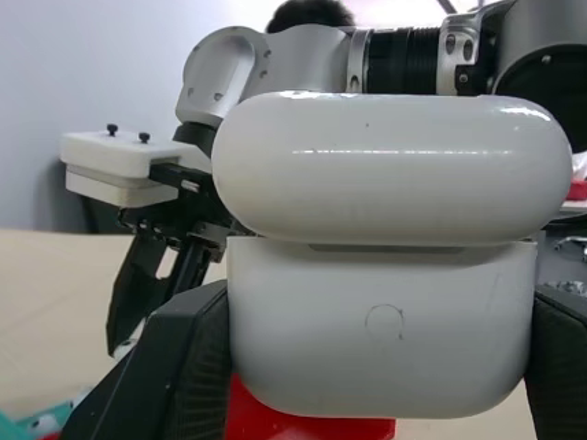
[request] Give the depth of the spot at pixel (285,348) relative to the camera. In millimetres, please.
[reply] Estimated at 84 mm.
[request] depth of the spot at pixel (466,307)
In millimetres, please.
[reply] Approximately 79 mm.
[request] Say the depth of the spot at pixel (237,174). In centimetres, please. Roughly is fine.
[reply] 8 cm.
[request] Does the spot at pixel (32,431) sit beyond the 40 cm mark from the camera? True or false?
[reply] false
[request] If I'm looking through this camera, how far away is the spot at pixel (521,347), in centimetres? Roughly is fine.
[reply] I'd estimate 8 cm.
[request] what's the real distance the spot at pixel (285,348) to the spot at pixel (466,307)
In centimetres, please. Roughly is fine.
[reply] 3 cm
